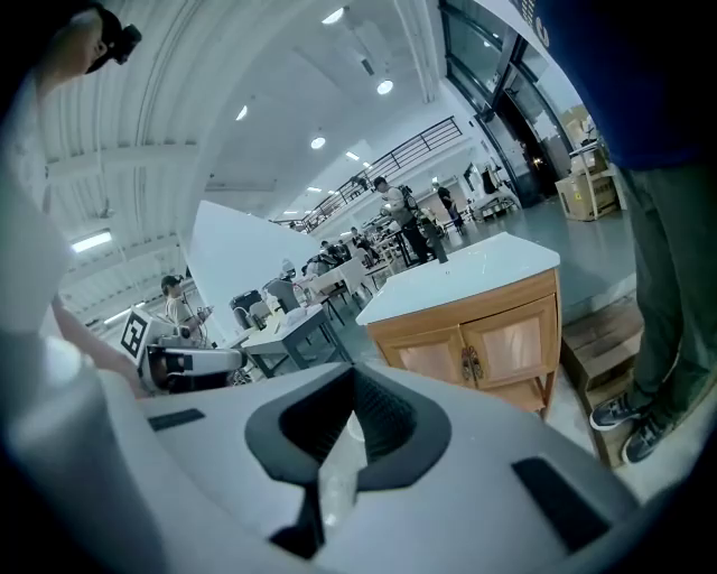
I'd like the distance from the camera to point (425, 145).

It's 4390 millimetres away.

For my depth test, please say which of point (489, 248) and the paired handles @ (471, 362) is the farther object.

Probably point (489, 248).

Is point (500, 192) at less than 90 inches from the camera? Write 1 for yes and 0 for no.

0

